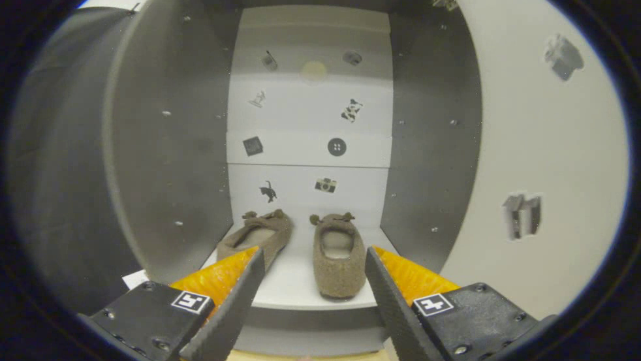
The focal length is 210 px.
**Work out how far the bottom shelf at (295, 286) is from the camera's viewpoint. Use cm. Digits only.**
26.6

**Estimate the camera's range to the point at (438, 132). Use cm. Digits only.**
24.8

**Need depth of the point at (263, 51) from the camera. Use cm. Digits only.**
36.1

